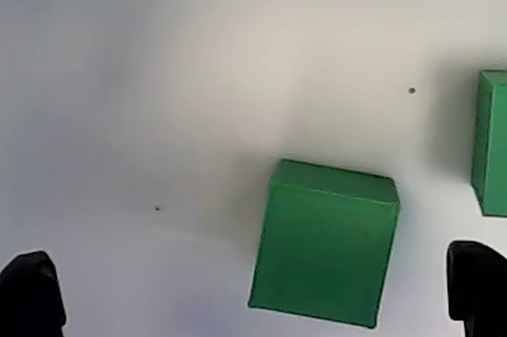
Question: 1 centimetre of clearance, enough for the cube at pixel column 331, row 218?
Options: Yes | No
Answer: No

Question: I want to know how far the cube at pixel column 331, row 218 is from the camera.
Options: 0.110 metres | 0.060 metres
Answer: 0.110 metres

